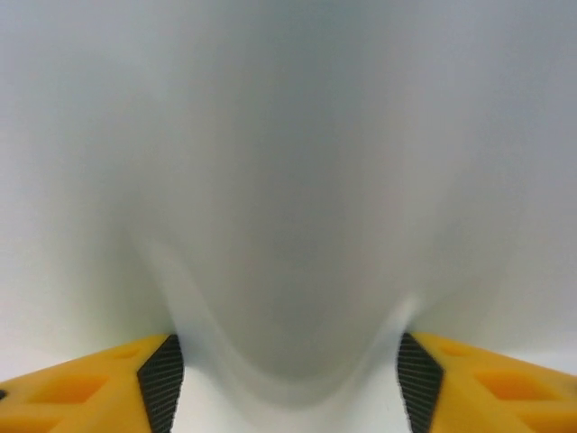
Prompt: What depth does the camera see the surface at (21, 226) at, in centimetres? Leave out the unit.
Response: 7.5

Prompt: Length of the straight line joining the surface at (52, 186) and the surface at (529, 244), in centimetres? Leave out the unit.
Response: 10.1

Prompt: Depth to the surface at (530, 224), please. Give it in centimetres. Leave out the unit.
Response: 7.5

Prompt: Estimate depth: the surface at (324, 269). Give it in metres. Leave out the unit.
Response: 0.080

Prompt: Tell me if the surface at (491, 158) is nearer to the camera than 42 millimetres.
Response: nope

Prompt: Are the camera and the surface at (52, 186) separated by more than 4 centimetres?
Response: yep

